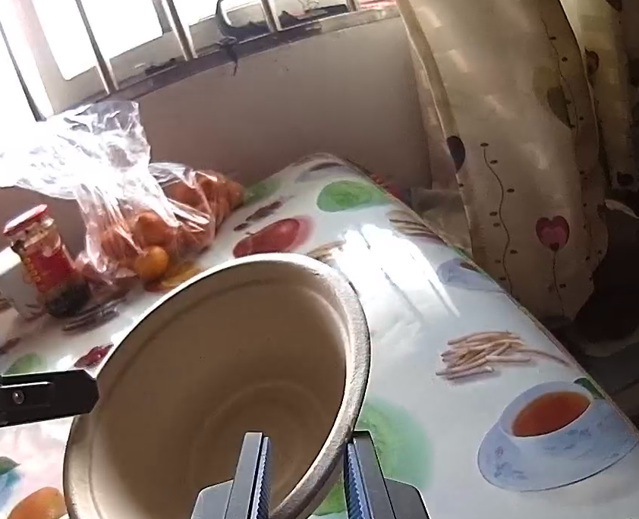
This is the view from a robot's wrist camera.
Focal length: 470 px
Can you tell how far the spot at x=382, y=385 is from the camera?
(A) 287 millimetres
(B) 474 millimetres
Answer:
(A)
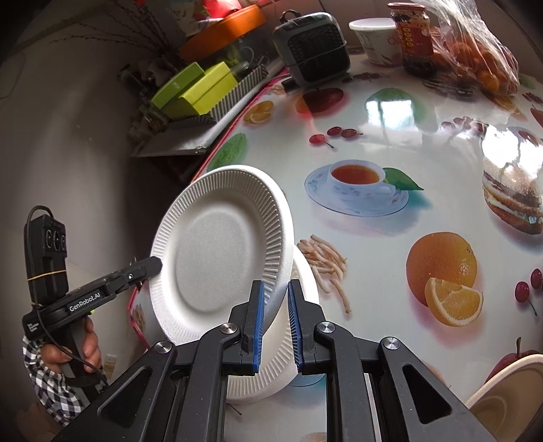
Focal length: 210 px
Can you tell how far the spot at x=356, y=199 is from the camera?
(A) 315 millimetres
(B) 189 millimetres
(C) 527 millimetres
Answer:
(B)
